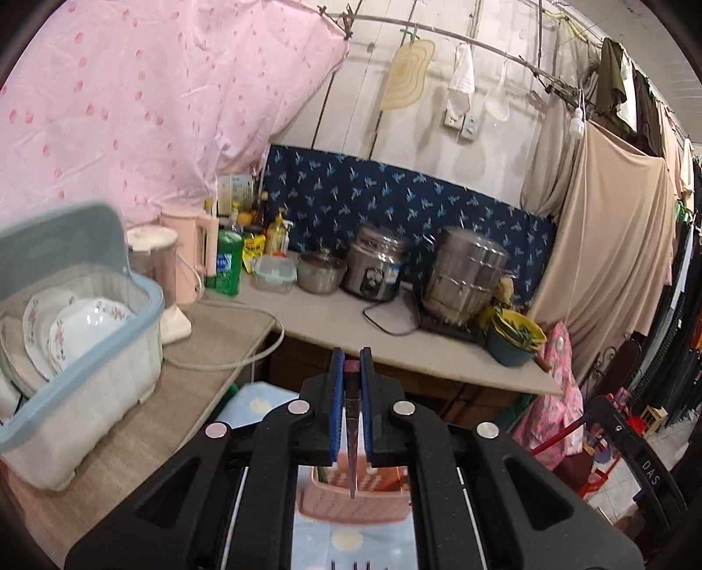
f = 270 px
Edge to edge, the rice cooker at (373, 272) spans 212mm.
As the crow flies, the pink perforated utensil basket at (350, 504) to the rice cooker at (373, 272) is 774mm.
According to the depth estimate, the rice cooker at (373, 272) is 965mm from the camera.
